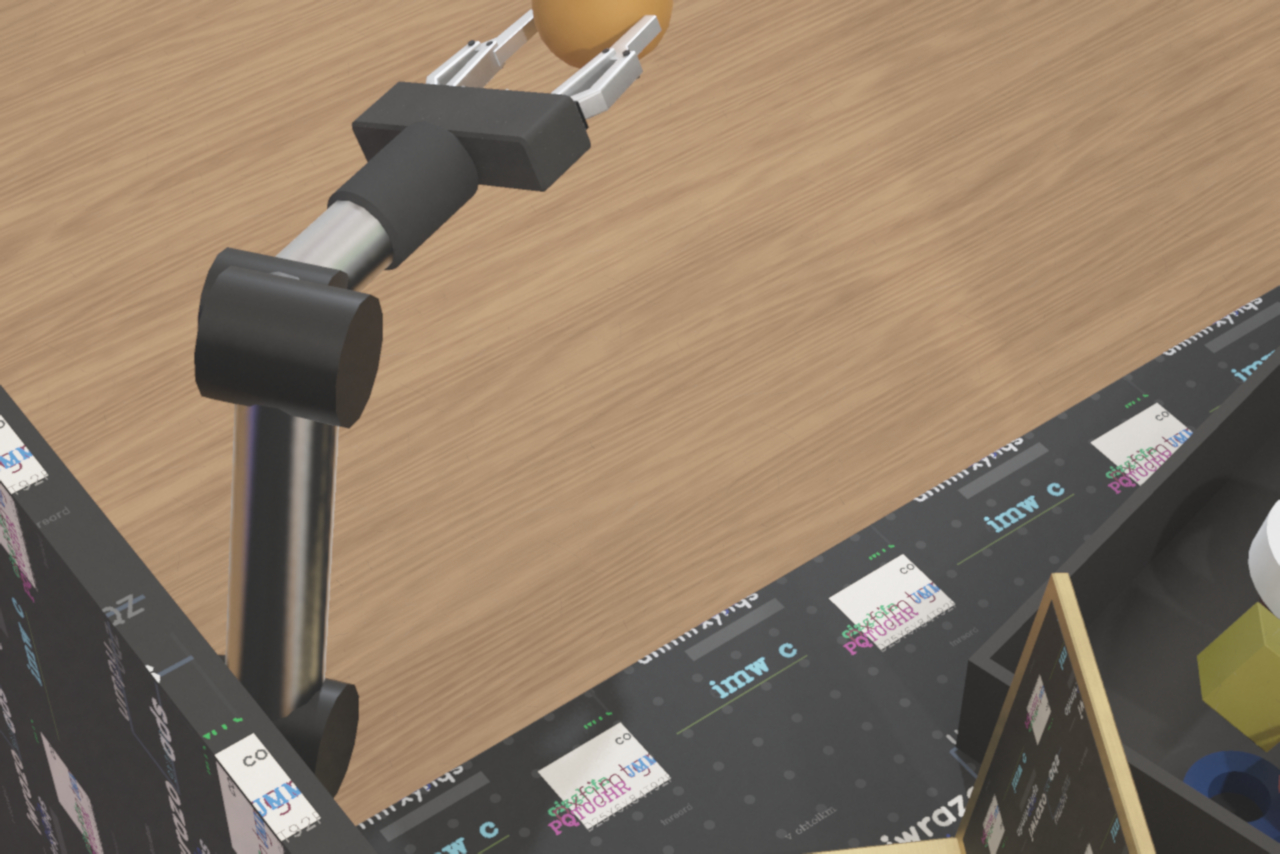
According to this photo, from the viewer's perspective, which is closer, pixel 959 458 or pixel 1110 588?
pixel 1110 588

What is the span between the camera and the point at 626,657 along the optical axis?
255.1 cm

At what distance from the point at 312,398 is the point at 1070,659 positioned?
0.360 m

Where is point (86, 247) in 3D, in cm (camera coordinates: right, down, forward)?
(-60.2, -19.5, 293.4)

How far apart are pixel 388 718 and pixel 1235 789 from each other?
4.033 feet

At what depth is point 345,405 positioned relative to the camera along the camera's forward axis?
1.120m

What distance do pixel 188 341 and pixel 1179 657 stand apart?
1586mm

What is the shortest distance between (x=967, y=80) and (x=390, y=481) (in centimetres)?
88.7

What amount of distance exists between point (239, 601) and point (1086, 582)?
490mm

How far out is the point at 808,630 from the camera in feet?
4.862

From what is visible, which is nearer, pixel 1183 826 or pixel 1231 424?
pixel 1183 826

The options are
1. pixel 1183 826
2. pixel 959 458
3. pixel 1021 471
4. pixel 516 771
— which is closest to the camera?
pixel 1183 826

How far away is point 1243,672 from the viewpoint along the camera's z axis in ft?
4.411

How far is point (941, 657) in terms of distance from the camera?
4.820 feet

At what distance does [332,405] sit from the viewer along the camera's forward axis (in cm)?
110.8

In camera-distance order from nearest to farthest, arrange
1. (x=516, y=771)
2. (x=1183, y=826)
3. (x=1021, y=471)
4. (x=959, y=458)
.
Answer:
1. (x=1183, y=826)
2. (x=516, y=771)
3. (x=1021, y=471)
4. (x=959, y=458)

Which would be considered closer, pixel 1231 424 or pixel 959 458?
pixel 1231 424

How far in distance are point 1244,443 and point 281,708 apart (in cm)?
62.4

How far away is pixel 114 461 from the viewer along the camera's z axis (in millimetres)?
2720

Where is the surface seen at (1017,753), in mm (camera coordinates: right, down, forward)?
(179, 155, 1277)

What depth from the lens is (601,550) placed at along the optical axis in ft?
8.666

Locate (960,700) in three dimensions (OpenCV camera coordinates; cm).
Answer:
(17.2, 14.7, 144.9)

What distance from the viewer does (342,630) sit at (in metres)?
2.573
